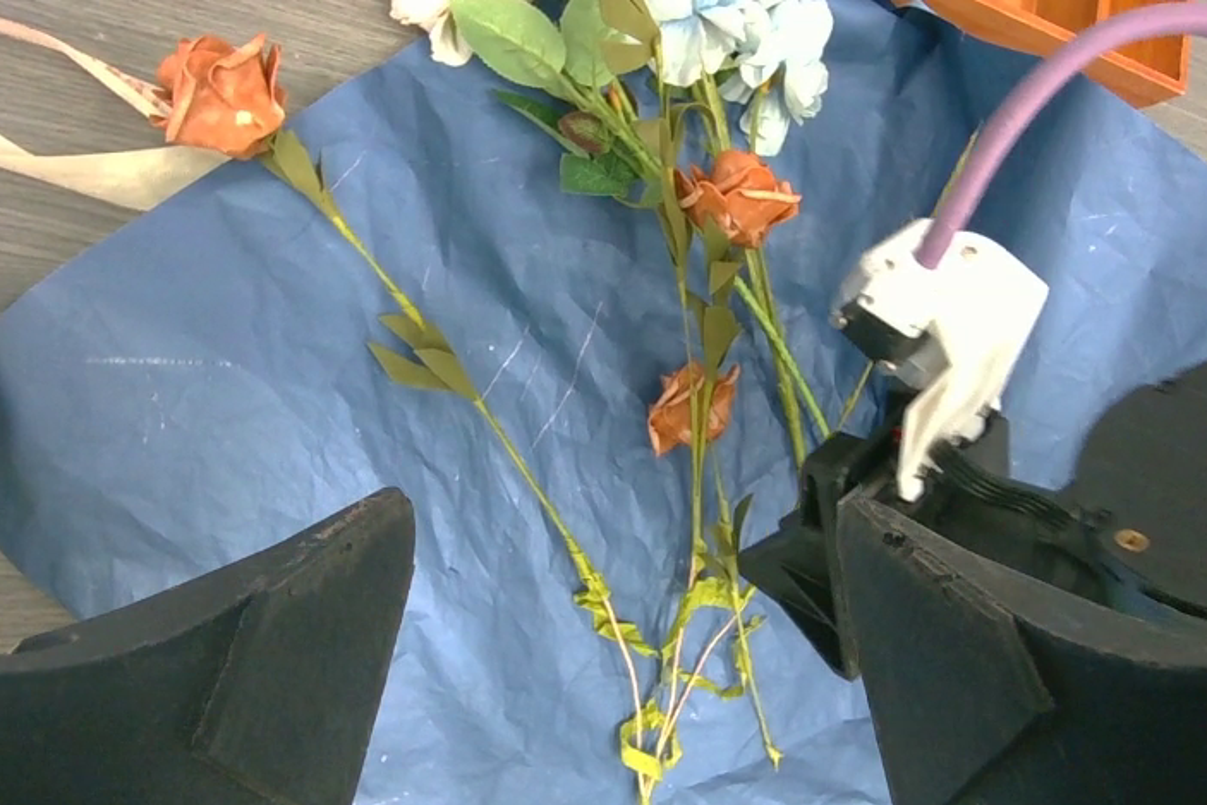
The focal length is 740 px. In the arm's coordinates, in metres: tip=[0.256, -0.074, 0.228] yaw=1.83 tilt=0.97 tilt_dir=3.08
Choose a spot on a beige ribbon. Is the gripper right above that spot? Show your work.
Beige ribbon: at (127, 179)
Spot straight below the gripper: (445, 467)
Offset right in the picture: about -0.122 m
Offset up in the picture: about 0.115 m
Picture right, in the arm's axes = (cos(yaw), sin(yaw)) = (cos(1.83), sin(1.83)) = (-0.256, 0.967)
Picture up, in the arm's axes = (-sin(yaw), cos(yaw)) = (-0.967, -0.256)
Move = offset right * picture right + offset up * picture up = -0.122 * (-0.256, 0.967) + 0.115 * (-0.967, -0.256) = (-0.080, -0.147) m
Goal = tip + move = (0.256, -0.074) + (-0.080, -0.147) = (0.176, -0.221) m
Length of the move = sqrt((-0.080)^2 + (-0.147)^2) = 0.167 m
Lined up (within 0.02 m)? 0.167 >= 0.02, so no
